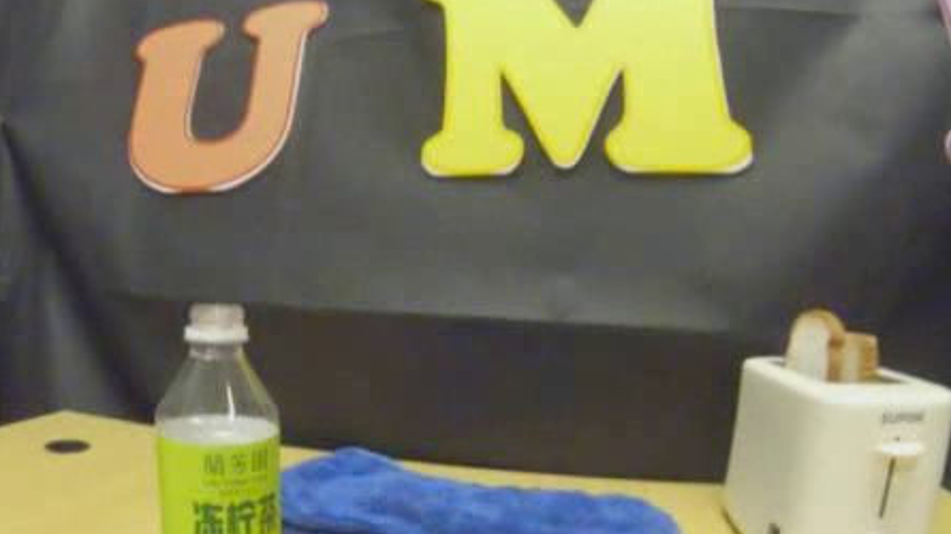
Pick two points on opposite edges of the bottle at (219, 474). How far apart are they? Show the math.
Actual size ≈ 5.8 cm
Edge pixels: (157, 477), (279, 473)
Apparent size = √((279 - 157)² + (477 - 473)²) = 122 px
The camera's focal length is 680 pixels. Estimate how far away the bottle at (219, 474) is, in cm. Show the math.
Distance from the camera = focal length · actual size / apparent size = 680 · 5.8 / 122 = 32.3 cm
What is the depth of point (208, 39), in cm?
92.5
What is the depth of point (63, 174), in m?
0.993
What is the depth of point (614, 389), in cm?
68.1
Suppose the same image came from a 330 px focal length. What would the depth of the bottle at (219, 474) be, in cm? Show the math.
Distance from the camera = focal length · actual size / apparent size = 330 · 5.8 / 122 = 15.7 cm
